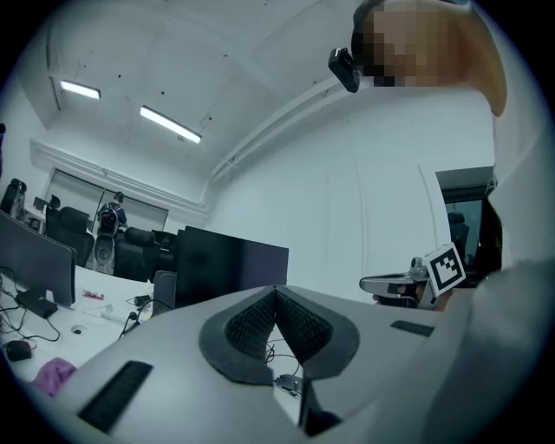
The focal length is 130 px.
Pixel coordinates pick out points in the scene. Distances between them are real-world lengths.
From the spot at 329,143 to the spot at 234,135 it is 2.082 m.
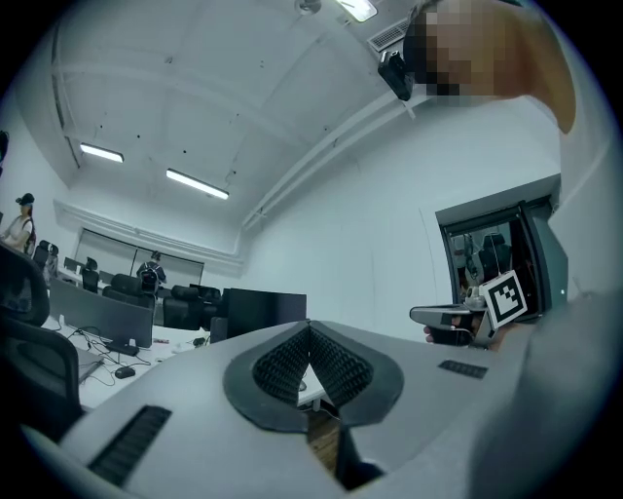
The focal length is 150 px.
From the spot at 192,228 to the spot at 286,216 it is 2.499 m.
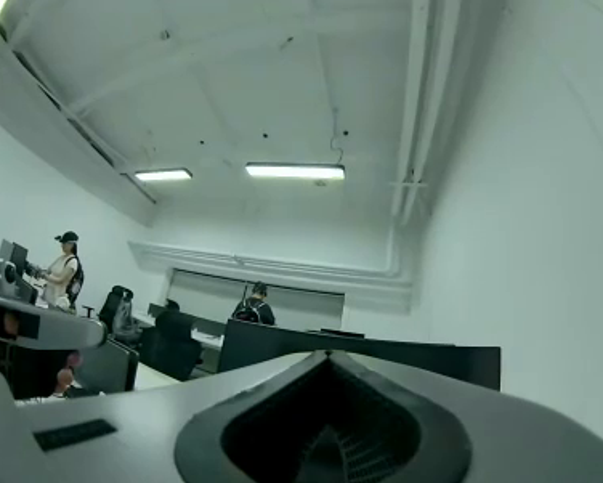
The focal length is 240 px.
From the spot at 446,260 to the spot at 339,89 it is 2.038 m.
